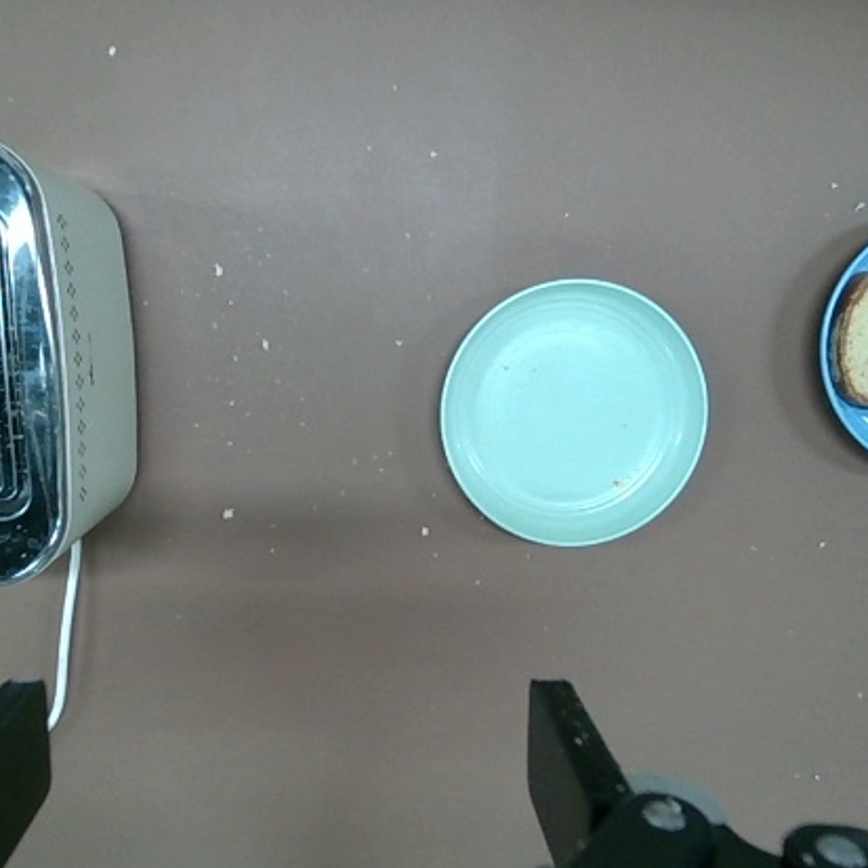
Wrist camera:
Question: Pulling the toaster to centre it in the picture: is the leading edge its left or right side?
A) left
B) right
Answer: B)

Question: Would pulling the toaster to the left bring it closer to the centre of the photo?
A) yes
B) no
Answer: B)

